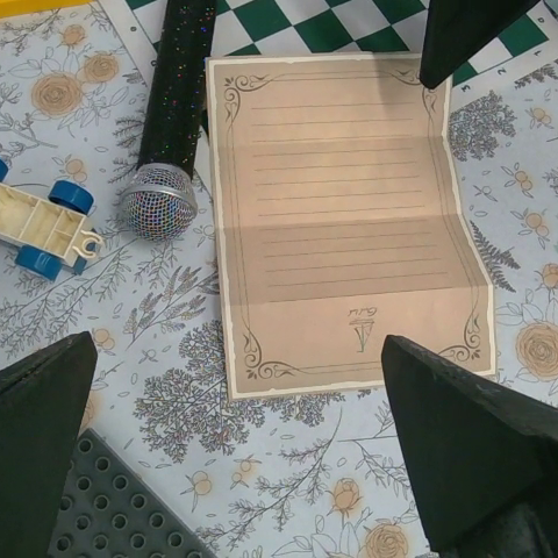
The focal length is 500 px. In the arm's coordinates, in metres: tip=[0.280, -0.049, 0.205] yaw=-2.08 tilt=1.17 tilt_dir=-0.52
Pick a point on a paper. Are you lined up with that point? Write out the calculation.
Paper: at (349, 260)
Spot straight below the gripper: (229, 396)
Error right in the image ≈ 0.086 m
Error up in the image ≈ 0.095 m
Image right, in the arm's axes = (cos(yaw), sin(yaw)) = (cos(-2.08), sin(-2.08)) = (-0.487, -0.873)
Image up, in the arm's axes = (-sin(yaw), cos(yaw)) = (0.873, -0.487)
Move = error right × image right + error up × image up = 0.086 × (-0.487, -0.873) + 0.095 × (0.873, -0.487) = (0.041, -0.121) m
New position = tip + move = (0.280, -0.049) + (0.041, -0.121) = (0.321, -0.170) m
Length of the move = √(0.041² + (-0.121)²) = 0.128 m
Lined up (within 0.02 m)? 0.128 ≥ 0.02, so no
